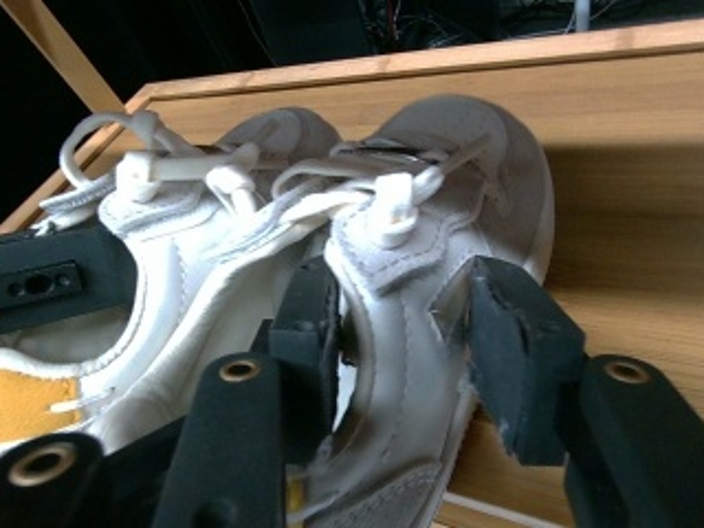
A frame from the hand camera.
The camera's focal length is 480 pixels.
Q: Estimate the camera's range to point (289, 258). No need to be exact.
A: roughly 12 centimetres
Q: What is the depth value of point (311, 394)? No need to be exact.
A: roughly 7 centimetres
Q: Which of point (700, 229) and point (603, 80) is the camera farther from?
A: point (603, 80)
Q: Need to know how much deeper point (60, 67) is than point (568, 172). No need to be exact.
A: roughly 13 centimetres
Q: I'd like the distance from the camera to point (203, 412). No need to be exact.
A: roughly 6 centimetres
